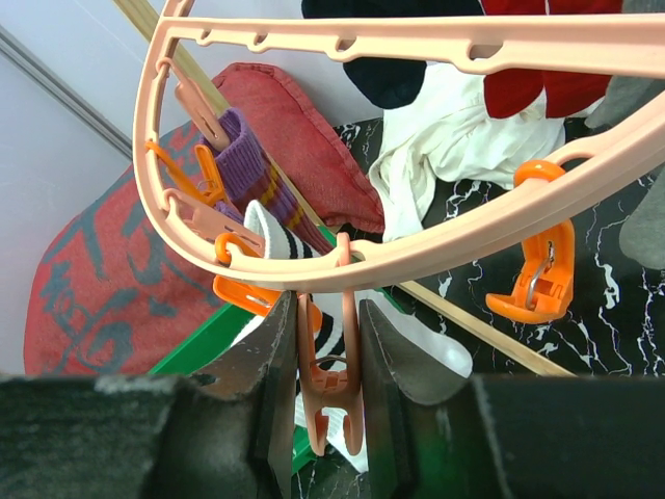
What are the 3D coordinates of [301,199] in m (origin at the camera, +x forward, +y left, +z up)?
(0.571, 0.049, 0.077)

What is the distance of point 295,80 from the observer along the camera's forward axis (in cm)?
71.5

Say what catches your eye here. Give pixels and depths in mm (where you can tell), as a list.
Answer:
- pink clip [330,390]: 121 mm
- purple-orange striped sock [244,156]
- salmon-pink ring hanger [448,244]
- orange clip [540,282]

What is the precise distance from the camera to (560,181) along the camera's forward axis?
87 mm

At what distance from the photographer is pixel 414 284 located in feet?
1.669

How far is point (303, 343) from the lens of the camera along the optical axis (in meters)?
0.099

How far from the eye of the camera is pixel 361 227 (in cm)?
60.2

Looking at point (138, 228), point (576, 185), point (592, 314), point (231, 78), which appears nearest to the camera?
point (576, 185)

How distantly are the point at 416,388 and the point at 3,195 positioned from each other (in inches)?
37.90

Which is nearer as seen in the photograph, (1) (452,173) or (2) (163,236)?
(2) (163,236)

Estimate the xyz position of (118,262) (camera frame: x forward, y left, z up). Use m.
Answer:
(0.591, 0.318, -0.012)

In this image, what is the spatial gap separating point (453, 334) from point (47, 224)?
2.669 feet

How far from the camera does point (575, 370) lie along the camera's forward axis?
0.402m

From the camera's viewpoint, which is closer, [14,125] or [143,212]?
[143,212]

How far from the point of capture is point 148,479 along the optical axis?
29 millimetres

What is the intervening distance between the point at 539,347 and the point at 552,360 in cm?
1.7

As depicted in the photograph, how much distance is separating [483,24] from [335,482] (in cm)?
46.6

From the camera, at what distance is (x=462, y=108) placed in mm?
545
